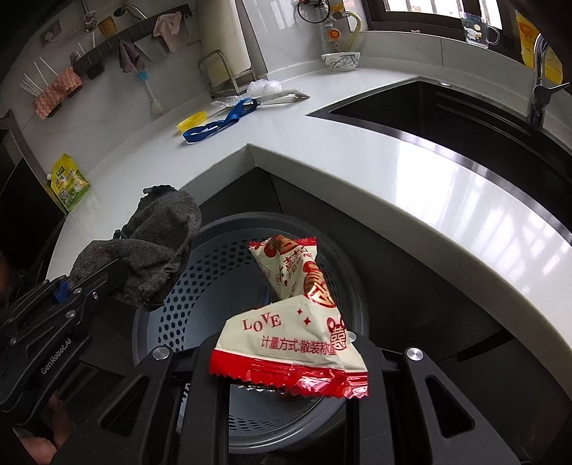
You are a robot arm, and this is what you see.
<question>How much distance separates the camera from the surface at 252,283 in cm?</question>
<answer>The range from the camera to the surface at 252,283 is 35.7 centimetres.</answer>
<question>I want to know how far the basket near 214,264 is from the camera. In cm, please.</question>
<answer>In this image, the depth of the basket near 214,264 is roughly 31.4 centimetres.</answer>
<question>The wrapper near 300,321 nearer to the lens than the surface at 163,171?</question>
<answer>Yes.</answer>
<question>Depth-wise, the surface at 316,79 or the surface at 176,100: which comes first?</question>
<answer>Of the two, the surface at 316,79 and the surface at 176,100, the one nearest the camera is the surface at 316,79.</answer>
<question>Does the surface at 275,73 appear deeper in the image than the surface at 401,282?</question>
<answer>Yes.</answer>
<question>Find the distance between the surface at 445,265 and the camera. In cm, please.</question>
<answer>Relative to the camera, the surface at 445,265 sits at a depth of 12.1 centimetres.</answer>
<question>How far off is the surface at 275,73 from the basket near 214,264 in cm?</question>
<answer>In the real scene, the basket near 214,264 and the surface at 275,73 are separated by 55.6 centimetres, point to point.</answer>
